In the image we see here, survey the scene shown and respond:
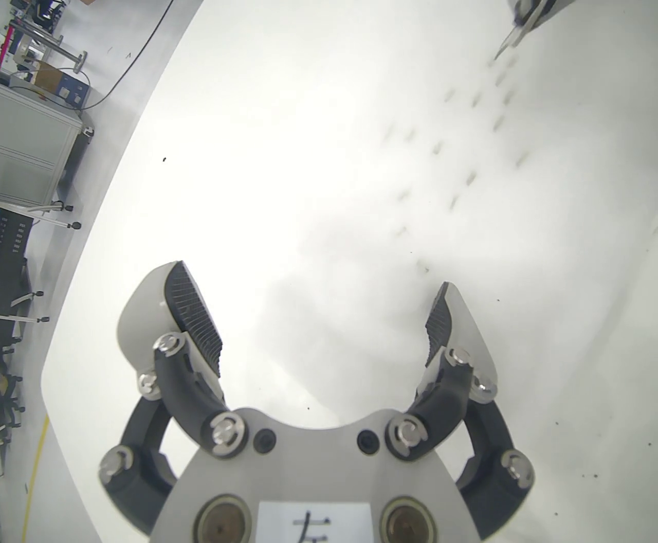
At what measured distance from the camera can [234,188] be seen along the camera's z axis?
198mm

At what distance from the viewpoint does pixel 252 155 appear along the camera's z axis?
193 mm

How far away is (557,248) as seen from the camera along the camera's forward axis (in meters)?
0.11

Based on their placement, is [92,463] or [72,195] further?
[72,195]

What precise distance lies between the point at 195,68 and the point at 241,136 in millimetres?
124

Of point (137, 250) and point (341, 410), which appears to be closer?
point (341, 410)

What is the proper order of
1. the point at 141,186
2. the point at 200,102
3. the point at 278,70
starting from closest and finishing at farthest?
1. the point at 278,70
2. the point at 200,102
3. the point at 141,186

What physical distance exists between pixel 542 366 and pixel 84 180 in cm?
319.6

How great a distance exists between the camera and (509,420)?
11.0 centimetres

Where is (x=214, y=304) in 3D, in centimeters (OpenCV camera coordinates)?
(-8.5, 2.5, 19.5)

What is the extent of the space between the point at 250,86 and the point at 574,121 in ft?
0.73

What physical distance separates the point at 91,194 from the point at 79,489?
2604mm

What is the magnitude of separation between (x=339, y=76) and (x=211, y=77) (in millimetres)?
143

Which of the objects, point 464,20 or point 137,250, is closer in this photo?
point 464,20

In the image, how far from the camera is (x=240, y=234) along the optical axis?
0.623ft

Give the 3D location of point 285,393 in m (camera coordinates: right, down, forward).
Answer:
(-0.023, 0.080, 0.161)

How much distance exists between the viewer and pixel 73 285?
0.31 m

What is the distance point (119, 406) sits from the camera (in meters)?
0.24

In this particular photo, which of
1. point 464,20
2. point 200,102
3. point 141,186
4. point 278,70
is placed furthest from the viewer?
point 141,186

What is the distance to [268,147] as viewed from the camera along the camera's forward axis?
186 millimetres

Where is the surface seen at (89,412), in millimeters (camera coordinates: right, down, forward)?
(-275, 166, 270)

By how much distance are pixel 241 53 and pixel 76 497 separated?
21.99 inches

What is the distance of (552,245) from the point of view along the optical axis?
0.356 feet
